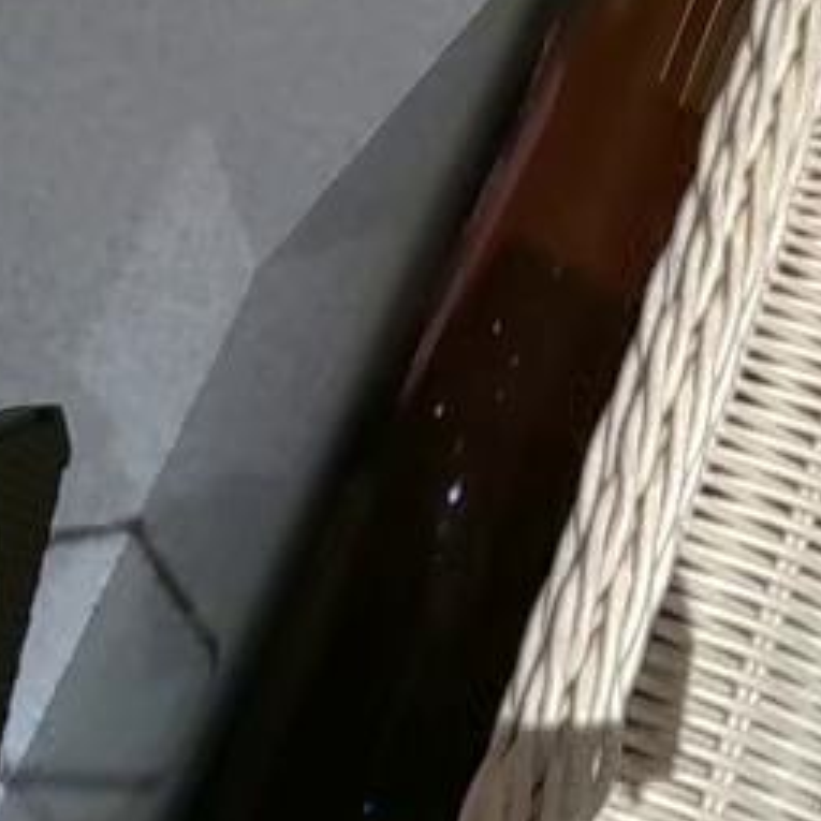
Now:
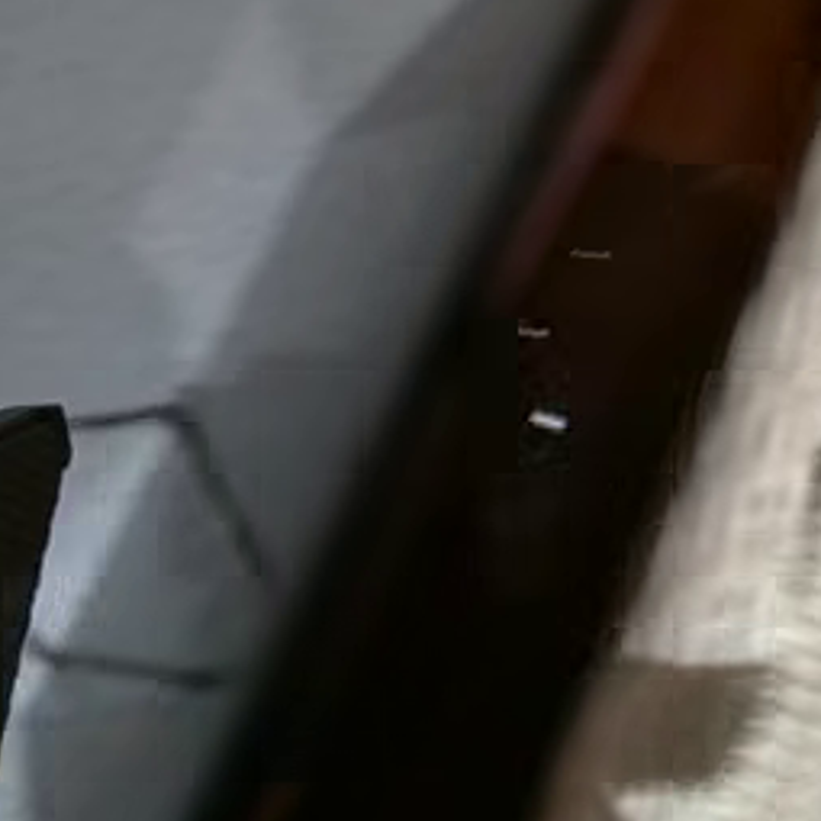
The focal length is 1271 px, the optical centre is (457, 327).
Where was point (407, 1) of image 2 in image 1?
[340, 130]
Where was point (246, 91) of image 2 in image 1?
[189, 219]
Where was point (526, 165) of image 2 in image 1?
[422, 287]
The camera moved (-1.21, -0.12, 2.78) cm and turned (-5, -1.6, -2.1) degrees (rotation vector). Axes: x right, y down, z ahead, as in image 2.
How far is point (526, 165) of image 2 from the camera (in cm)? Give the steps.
Same point in image 1: (422, 287)
Lens distortion: small
With the camera's turn undone = (422, 287) rotated by (5, 1.6, 2.1) degrees = (461, 175)
Parallax in x = 461 − 526 = -65 px
Pixels from centre = 461 − 457 = 4 px
Depth = (focal length × move right − pixels from centre × move ahead) / parallax = (1271 × (-1.21) − 4 × 2.78) / (-65) = (-1537.91 − 11.12) / (-65) = -1549.03 / (-65) = 23.8 cm
